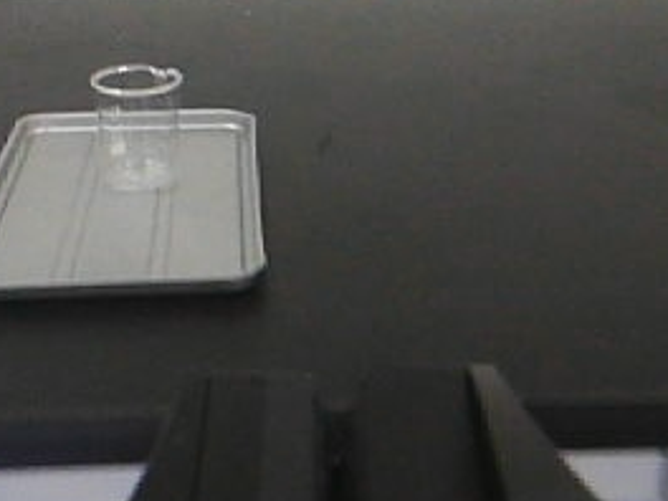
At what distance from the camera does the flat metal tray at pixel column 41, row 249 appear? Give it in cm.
Its depth is about 61.1cm.
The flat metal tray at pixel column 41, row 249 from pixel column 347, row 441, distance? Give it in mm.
approx 524mm
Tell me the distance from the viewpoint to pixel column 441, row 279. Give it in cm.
Approximately 60.7cm.
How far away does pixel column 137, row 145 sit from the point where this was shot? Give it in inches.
Somewhere near 27.4in.
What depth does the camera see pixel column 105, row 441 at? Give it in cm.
Looks like 50.2cm.
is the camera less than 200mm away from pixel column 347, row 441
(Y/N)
Y.
